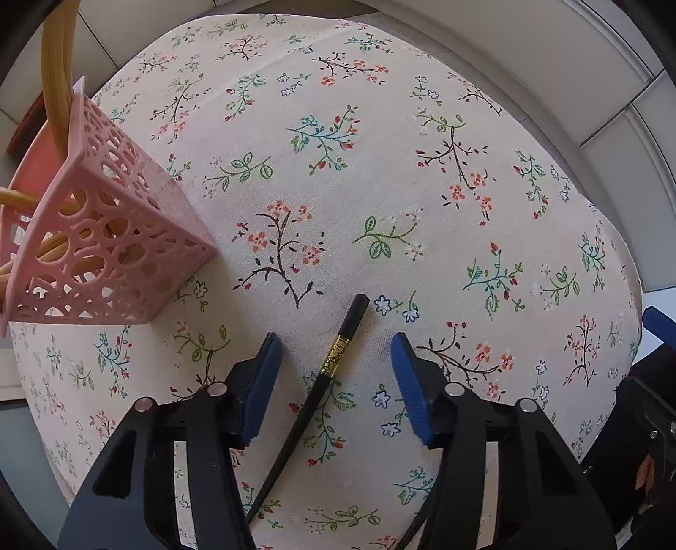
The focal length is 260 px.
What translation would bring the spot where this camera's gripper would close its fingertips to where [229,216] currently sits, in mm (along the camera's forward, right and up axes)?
(3, -60, 68)

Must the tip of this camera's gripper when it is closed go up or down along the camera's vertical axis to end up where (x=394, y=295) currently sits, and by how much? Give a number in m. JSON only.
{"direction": "up", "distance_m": 0.025}

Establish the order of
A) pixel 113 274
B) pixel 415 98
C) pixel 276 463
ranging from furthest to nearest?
pixel 415 98 → pixel 276 463 → pixel 113 274

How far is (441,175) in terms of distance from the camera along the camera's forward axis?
0.136 m

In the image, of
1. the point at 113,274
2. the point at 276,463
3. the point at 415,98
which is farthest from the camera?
the point at 415,98

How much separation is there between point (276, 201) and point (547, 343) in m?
0.185

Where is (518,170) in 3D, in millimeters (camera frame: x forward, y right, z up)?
(138, 125, 73)

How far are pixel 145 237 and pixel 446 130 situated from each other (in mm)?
177

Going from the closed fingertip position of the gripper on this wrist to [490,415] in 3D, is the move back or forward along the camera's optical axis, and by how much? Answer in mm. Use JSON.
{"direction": "back", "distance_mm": 63}

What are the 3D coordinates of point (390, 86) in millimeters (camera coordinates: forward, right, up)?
(148, 38, 135)

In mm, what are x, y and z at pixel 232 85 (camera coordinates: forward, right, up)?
(151, -82, 149)

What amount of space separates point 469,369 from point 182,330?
15.7 centimetres

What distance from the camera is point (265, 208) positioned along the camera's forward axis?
0.438 feet

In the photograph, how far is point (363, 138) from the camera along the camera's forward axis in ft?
0.460

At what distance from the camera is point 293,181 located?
0.136 m

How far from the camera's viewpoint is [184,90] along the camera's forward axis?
0.152 metres

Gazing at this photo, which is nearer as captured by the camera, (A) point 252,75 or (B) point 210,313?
(B) point 210,313

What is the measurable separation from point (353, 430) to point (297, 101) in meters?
0.201

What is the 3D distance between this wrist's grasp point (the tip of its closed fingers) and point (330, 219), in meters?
0.064

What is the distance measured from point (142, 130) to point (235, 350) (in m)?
0.197

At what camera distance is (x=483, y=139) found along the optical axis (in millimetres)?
141

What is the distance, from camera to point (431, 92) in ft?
0.485

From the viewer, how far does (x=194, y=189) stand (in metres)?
0.137

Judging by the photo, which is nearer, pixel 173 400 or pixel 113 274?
pixel 113 274

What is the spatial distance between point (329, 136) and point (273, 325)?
0.112 meters

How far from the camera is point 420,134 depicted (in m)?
0.141
